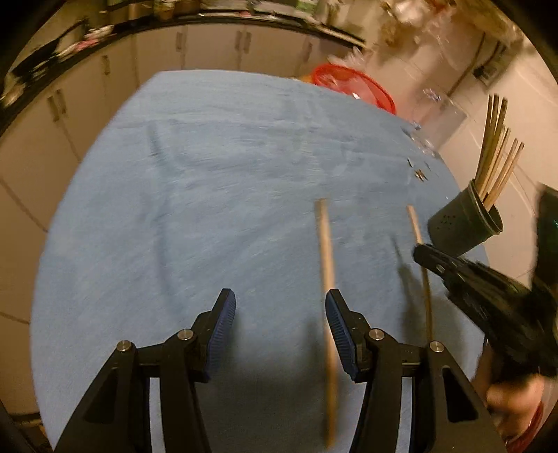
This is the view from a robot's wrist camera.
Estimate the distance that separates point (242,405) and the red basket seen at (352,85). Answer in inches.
about 30.2 in
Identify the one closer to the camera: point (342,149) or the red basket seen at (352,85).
point (342,149)
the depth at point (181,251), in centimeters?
about 16.4 cm
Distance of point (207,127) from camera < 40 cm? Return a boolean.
true
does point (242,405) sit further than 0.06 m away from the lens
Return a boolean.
true
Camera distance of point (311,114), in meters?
about 0.308 m
